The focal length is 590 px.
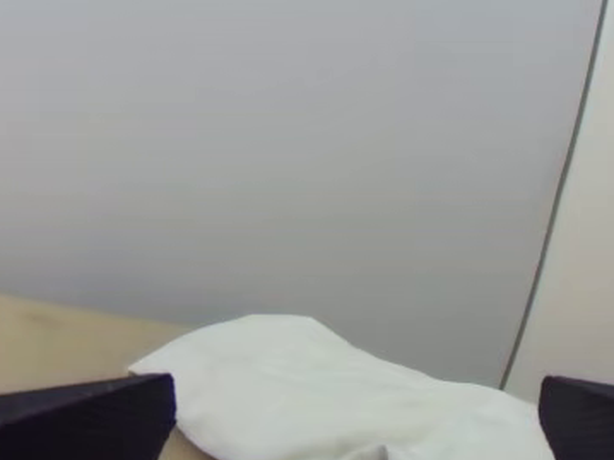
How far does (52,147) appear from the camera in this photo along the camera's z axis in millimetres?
553

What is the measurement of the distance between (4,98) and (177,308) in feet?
0.955

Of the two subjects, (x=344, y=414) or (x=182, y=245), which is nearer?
(x=344, y=414)

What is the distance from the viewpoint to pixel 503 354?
0.789m

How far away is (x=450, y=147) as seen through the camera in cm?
68.4

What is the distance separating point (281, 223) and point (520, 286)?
352mm

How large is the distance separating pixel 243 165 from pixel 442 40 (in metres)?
0.271

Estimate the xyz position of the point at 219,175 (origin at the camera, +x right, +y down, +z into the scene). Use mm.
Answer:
(-92, -57, 613)

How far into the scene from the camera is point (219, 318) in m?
0.649

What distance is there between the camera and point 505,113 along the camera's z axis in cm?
69.5

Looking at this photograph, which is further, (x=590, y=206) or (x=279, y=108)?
(x=590, y=206)

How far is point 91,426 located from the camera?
76mm

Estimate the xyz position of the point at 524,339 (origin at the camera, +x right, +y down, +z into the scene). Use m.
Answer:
(0.306, 0.155, 0.783)

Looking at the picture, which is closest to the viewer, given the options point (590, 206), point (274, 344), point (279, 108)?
point (274, 344)

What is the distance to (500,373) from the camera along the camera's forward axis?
79.6 cm

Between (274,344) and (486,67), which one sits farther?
(486,67)

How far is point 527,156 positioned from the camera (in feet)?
2.362

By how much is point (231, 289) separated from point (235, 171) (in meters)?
0.130

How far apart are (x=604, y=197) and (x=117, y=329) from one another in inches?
25.57

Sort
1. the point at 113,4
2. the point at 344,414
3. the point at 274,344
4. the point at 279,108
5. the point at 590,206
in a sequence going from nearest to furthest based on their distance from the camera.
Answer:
the point at 344,414 → the point at 274,344 → the point at 113,4 → the point at 279,108 → the point at 590,206

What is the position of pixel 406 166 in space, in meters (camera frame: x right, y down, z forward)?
(0.114, -0.074, 0.673)

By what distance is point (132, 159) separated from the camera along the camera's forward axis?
0.581m

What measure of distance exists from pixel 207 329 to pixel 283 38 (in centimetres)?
31.9
